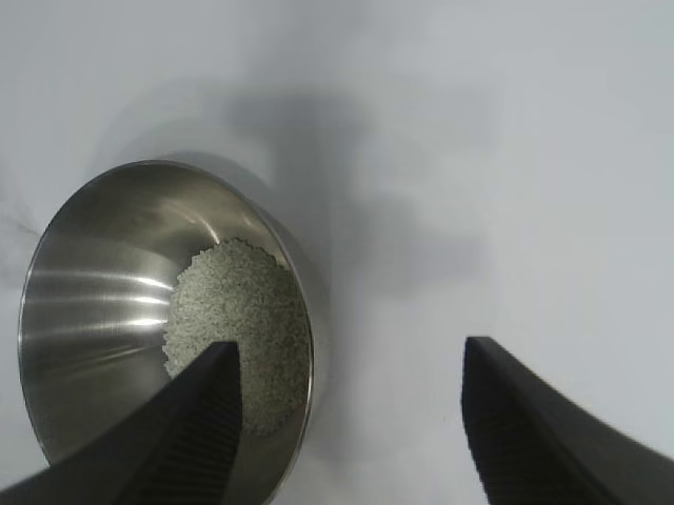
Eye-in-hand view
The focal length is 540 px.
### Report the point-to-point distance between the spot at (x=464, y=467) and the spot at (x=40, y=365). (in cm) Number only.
23.7

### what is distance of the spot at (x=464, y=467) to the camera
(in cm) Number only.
29.2

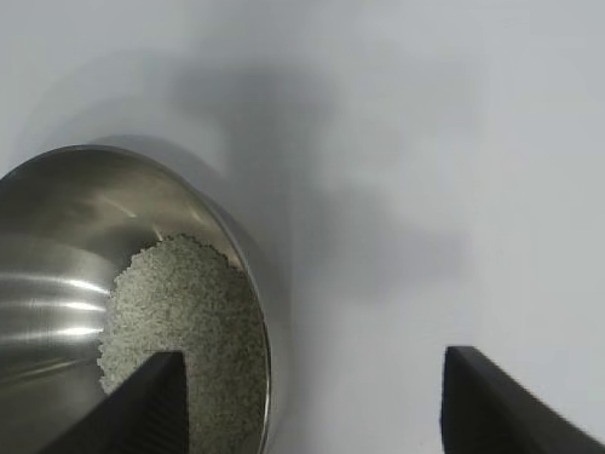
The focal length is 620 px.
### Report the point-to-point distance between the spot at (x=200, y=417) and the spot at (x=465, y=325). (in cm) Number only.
14.7

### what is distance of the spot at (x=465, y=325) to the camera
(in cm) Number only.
29.7

